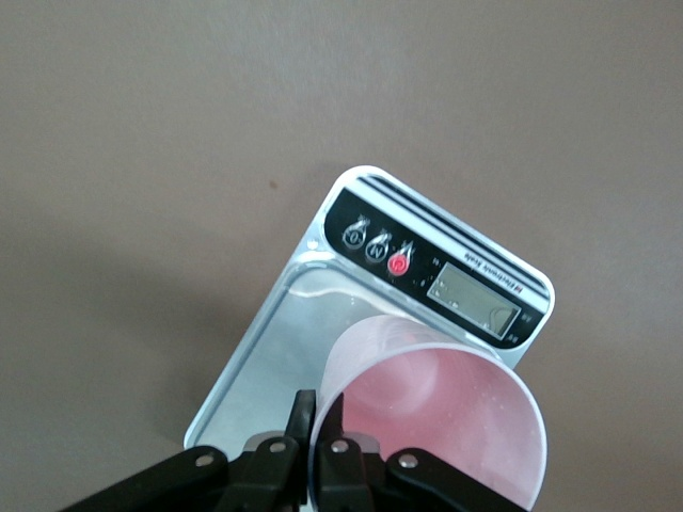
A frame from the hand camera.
Operator: please estimate depth for the surface at (540, 294)
(Unit: cm) Answer in a sentence.
Robot: The depth at the surface at (540, 294) is 23 centimeters.
Operator: How far is the surface at (504, 64) away from the surface at (82, 76)? (Unit: cm) Answer in a sentence.
Robot: distance from the surface at (504, 64) to the surface at (82, 76) is roughly 23 centimeters
Operator: i need the depth for the surface at (642, 303)
(Unit: cm) Answer in a sentence.
Robot: In camera coordinates, the surface at (642, 303) has a depth of 26 centimeters.
Operator: The surface at (339, 369) is less than 10 centimeters from camera, true? (yes/no)
Robot: No
